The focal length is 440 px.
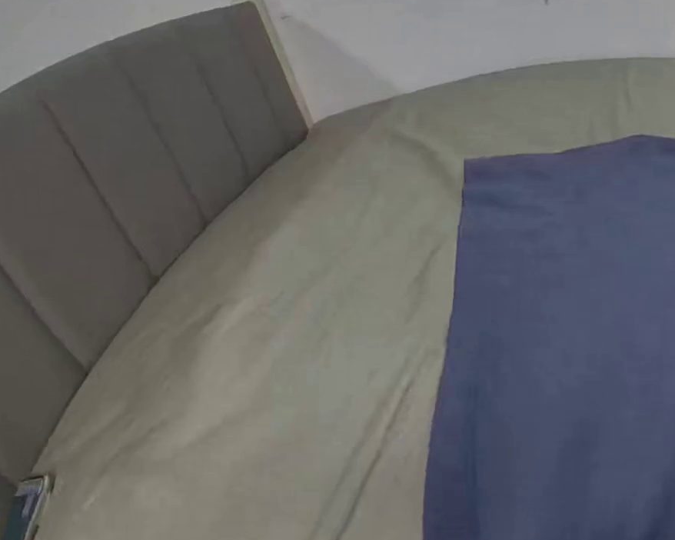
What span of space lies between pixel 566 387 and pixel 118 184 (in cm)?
59.7

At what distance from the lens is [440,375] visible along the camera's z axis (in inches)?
8.62

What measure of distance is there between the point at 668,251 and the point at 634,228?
0.118ft

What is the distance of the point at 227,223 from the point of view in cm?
65.7

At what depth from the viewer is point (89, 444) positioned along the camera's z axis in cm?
34.4

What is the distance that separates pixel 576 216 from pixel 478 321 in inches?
5.07

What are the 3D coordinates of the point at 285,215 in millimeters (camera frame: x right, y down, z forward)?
(-65, -68, 547)

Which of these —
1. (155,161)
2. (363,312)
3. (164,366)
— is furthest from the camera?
(155,161)

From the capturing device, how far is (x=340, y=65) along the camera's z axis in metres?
1.022

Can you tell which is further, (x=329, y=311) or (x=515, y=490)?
(x=329, y=311)

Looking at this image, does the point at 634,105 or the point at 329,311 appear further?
the point at 634,105

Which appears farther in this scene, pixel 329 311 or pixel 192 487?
pixel 329 311

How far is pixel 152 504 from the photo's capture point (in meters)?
0.241

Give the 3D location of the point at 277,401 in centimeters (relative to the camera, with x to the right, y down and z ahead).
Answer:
(-3.9, 7.8, 26.3)

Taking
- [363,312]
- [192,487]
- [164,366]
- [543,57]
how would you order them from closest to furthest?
[192,487] → [363,312] → [164,366] → [543,57]

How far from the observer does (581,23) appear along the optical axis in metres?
0.784

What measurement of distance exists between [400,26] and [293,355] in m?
0.896

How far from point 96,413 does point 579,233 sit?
44.5 centimetres

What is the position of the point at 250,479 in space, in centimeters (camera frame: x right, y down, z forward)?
(-5.3, 10.9, 22.0)

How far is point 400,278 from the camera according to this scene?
1.029 feet

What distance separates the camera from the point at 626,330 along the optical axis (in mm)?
186

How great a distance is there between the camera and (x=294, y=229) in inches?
19.30

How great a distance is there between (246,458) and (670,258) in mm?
282
